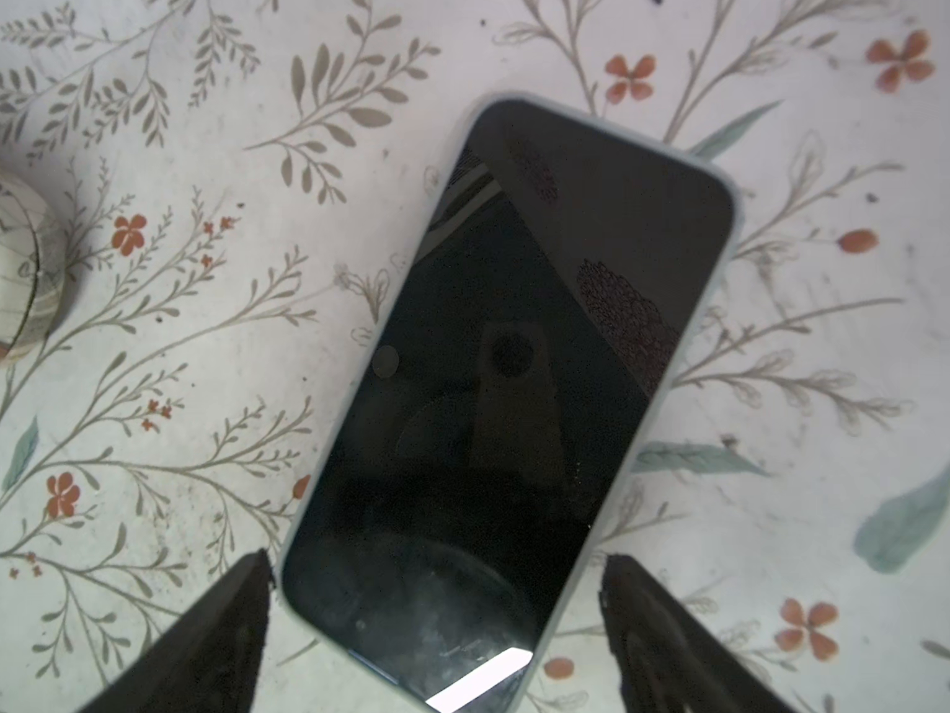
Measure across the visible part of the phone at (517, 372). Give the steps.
True size: about 16.1 cm
Edge pixels: (382, 678), (624, 131)
Apparent size = sqrt((624 - 382)^2 + (678 - 131)^2) = 598 px
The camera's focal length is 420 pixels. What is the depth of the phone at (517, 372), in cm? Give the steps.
Depth = focal length * true size / apparent size = 420 * 16.1 / 598 = 11.3 cm
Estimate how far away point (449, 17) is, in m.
0.127
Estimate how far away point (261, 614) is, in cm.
9.2
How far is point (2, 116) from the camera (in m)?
0.159
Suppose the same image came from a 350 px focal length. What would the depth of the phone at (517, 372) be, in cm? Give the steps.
Depth = focal length * true size / apparent size = 350 * 16.1 / 598 = 9.4 cm
